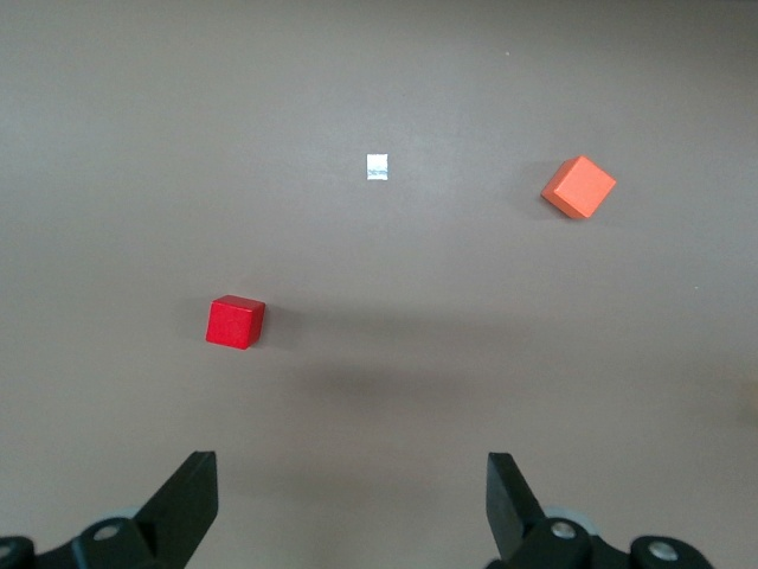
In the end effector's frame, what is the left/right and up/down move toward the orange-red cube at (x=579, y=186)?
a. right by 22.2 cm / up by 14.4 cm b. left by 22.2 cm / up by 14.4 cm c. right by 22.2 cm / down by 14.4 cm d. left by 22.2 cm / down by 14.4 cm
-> a.
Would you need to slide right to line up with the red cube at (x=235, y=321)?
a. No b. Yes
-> a.
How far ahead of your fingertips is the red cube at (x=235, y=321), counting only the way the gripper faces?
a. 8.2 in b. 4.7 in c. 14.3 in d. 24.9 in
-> c.
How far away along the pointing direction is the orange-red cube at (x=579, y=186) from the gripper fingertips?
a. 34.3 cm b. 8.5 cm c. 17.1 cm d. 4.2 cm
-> a.
